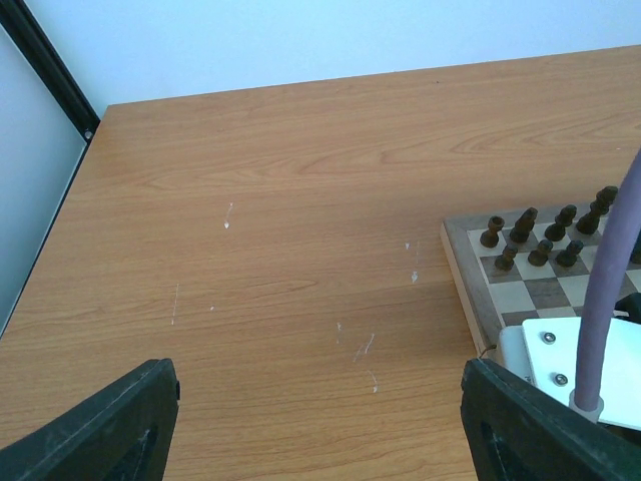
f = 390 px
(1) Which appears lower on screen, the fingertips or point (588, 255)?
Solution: The fingertips.
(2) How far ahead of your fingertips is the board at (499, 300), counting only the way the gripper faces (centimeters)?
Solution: 22.0 centimeters.
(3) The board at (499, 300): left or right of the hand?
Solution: Right.
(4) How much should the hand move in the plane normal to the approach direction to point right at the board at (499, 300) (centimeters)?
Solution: Right 15.9 centimeters, then down 12.0 centimeters.
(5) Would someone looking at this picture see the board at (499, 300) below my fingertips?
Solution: No.
